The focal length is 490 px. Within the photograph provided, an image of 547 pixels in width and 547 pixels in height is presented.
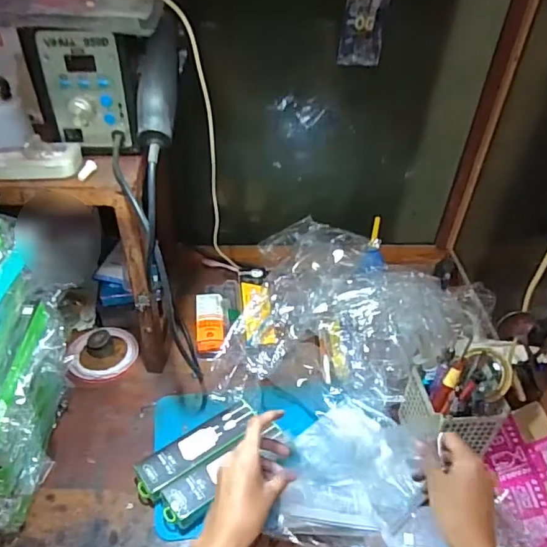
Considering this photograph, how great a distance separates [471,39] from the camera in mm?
706

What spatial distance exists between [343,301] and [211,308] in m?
0.198

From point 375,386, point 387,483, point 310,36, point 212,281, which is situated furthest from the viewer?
point 310,36

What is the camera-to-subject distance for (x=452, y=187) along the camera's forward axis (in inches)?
32.00

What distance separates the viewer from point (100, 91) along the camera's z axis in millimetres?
516

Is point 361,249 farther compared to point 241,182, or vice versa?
point 241,182

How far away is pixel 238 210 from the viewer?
3.057 feet

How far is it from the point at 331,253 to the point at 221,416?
0.279m

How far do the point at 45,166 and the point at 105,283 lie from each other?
25.2cm

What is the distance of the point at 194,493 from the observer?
0.523 m

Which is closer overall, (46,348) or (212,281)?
(46,348)

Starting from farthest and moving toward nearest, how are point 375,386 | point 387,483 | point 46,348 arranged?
point 375,386
point 387,483
point 46,348

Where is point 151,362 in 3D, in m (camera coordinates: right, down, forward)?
(-0.171, 0.124, 0.669)

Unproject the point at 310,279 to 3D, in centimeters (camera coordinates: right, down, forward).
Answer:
(5.4, 1.0, 73.6)

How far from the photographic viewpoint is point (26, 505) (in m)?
0.497

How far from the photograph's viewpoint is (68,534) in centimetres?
50.3

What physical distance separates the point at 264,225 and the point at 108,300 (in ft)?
1.193

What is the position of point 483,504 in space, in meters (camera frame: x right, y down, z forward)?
(0.180, 0.199, 0.427)

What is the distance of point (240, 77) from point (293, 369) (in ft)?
2.244

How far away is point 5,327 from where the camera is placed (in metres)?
0.443

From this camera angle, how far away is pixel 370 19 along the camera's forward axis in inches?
25.98

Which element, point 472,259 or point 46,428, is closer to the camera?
point 46,428

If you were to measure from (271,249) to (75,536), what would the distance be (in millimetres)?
466
